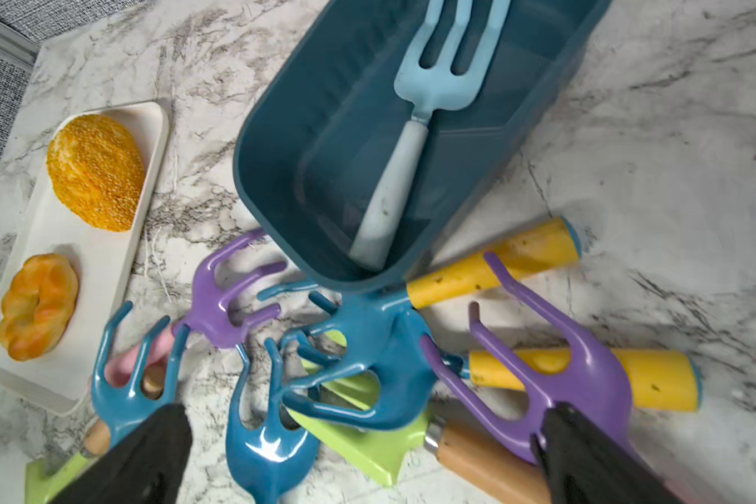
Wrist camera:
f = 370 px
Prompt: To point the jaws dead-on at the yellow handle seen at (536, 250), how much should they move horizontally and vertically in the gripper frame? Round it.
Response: right: 10 centimeters, down: 2 centimeters

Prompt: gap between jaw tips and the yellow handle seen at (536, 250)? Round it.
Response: 15 centimeters

